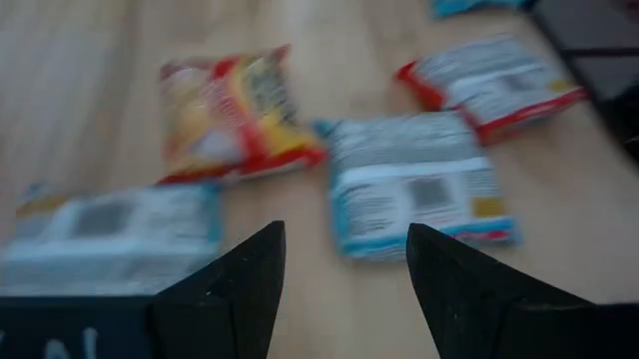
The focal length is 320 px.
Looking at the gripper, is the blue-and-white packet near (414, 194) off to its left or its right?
right
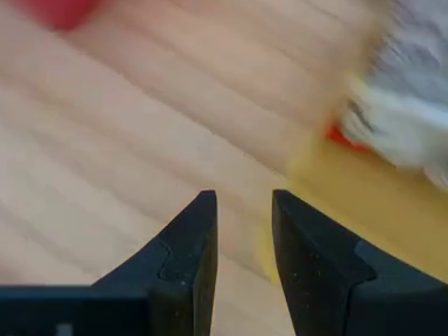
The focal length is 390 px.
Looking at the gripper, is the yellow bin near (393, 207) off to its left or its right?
right
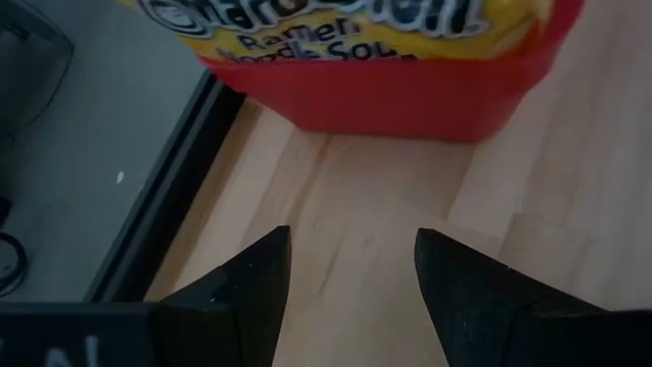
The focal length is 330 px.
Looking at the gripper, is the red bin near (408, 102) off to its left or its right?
right
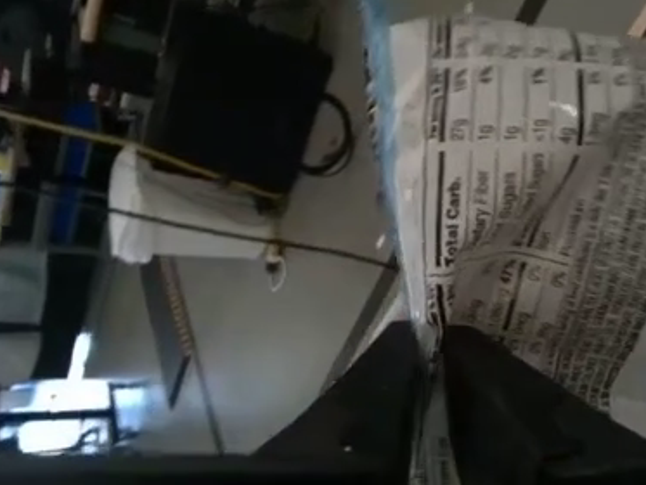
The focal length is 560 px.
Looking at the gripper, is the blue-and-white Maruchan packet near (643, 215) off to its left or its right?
right
